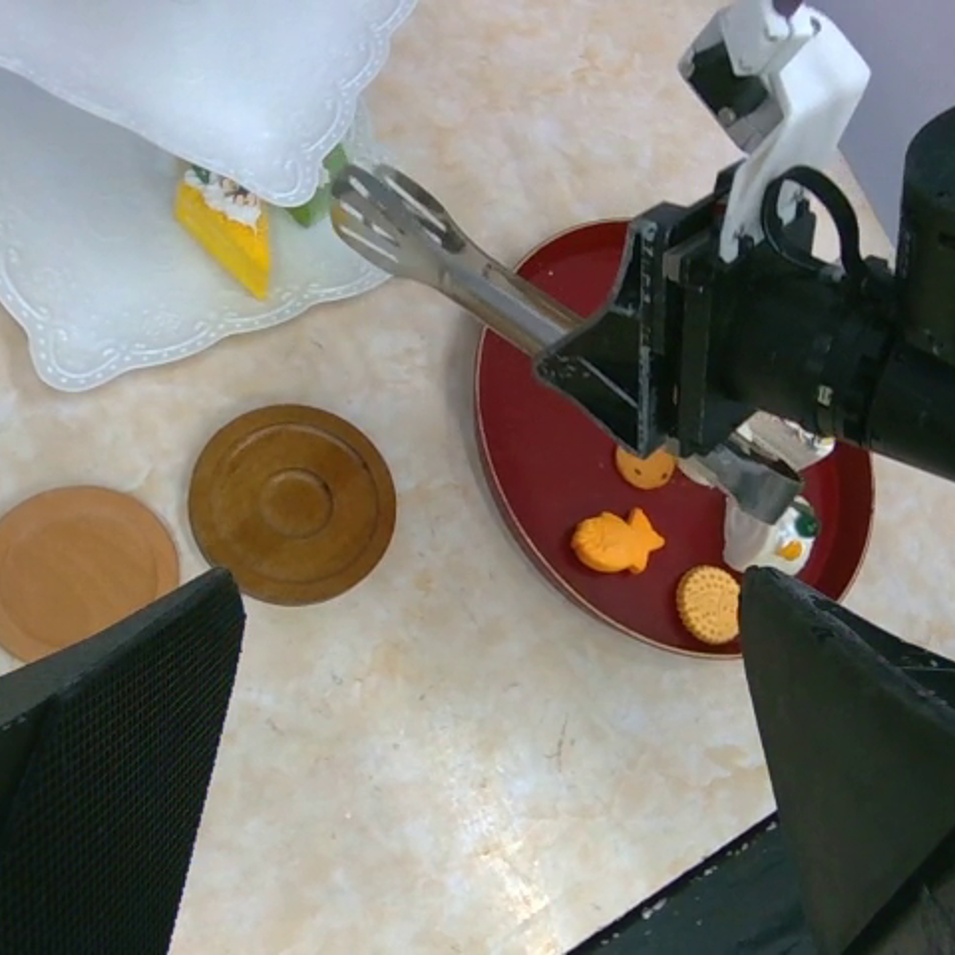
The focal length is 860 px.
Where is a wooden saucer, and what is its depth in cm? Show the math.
Location: (291, 488)
Opposite edges: (190, 505), (394, 505)
Size in the image = 394 - 190 = 204 px
True size ≈ 10.8 cm
Distance = focal length · true size / size in the image = 860 · 10.8 / 204 = 45.5 cm
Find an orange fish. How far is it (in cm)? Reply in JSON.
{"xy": [613, 542], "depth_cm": 51.2}
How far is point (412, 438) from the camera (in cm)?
50.7
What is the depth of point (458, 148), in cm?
59.0
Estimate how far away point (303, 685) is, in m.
0.44
